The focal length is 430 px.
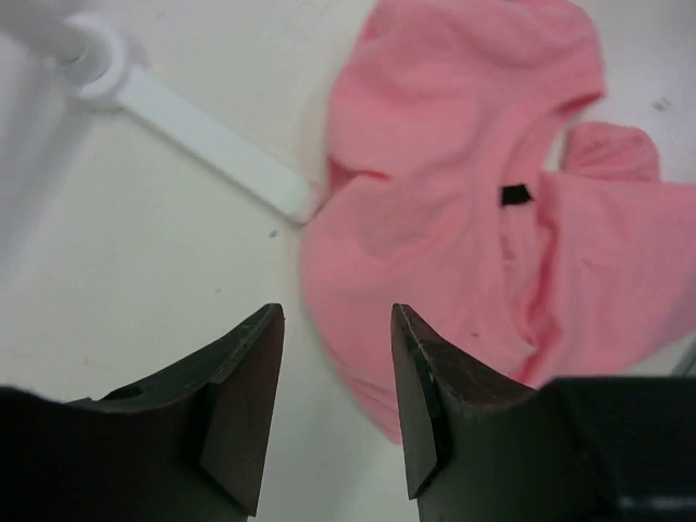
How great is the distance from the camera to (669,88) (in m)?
0.290

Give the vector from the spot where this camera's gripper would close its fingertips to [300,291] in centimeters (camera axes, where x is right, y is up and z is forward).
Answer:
(-3.2, -0.2, 17.1)

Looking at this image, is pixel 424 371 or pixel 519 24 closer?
pixel 424 371

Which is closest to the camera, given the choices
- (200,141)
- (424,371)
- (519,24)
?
(424,371)

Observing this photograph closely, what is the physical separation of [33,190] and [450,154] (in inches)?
12.26

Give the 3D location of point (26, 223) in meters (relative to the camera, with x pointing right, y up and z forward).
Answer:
(-0.252, 0.034, 0.326)

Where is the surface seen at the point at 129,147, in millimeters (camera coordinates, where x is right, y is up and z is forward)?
(-165, 89, 315)

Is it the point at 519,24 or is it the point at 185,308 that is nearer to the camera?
the point at 519,24

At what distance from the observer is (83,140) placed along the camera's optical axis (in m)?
0.316

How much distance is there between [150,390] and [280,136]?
0.856 feet

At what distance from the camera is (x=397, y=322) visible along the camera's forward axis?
127 millimetres

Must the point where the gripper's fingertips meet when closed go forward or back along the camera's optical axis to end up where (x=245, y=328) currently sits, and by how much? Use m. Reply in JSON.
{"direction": "back", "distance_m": 0.032}

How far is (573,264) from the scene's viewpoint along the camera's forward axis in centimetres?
26.8

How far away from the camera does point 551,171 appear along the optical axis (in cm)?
28.1

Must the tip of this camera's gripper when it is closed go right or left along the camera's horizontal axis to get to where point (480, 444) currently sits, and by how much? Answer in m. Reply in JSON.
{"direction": "right", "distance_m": 0.021}

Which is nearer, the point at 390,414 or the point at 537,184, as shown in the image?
the point at 537,184

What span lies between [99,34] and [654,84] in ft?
1.238

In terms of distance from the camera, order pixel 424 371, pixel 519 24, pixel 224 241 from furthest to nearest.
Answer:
pixel 224 241, pixel 519 24, pixel 424 371

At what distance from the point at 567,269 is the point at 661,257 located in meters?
0.059

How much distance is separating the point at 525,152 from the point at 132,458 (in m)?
0.282

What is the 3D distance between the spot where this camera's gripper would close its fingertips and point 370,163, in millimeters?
135

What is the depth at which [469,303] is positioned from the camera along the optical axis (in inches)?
10.20

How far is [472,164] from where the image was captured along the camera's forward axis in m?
0.253

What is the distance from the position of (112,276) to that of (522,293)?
0.299 meters

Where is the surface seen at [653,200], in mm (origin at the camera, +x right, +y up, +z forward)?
(189, 41, 262)

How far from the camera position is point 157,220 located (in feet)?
1.049

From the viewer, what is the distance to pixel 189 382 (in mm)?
81
